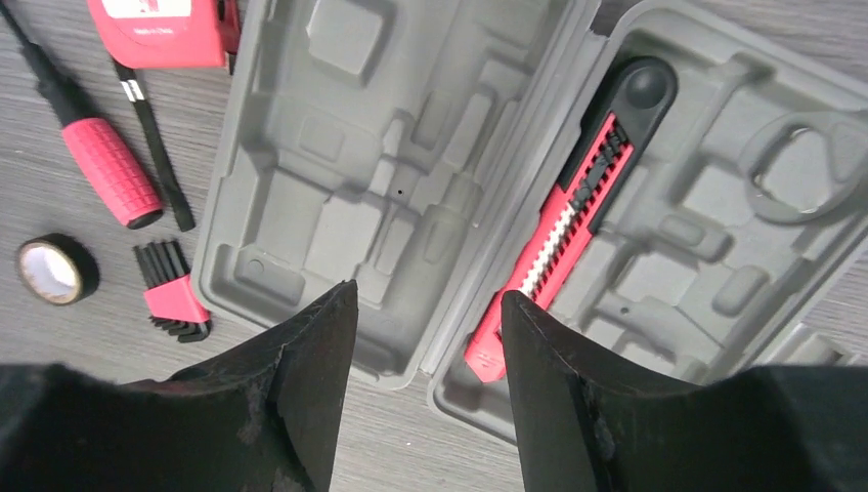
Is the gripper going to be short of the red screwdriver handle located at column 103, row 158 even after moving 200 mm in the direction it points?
no
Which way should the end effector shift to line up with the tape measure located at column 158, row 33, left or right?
left
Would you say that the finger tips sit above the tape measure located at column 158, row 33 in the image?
no
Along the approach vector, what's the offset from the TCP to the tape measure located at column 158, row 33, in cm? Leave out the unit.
10.5
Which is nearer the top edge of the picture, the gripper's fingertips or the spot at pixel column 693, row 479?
the gripper's fingertips
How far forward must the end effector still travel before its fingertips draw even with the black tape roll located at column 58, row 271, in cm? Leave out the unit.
6.8
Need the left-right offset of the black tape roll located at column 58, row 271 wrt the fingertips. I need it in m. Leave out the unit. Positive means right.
-0.216
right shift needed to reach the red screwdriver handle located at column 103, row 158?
no
